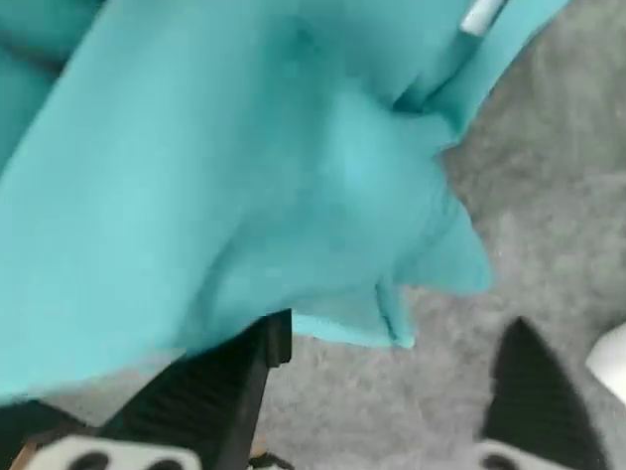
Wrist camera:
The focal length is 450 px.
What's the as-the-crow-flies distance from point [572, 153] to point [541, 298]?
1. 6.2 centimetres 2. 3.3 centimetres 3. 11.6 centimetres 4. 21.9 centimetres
1
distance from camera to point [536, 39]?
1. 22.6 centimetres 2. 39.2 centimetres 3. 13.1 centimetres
3
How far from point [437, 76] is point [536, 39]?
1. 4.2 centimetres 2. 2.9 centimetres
2
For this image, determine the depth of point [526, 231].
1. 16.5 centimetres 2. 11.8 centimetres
1
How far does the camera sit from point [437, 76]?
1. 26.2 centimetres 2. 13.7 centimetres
2
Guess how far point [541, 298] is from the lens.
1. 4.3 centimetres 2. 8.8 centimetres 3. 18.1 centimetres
3
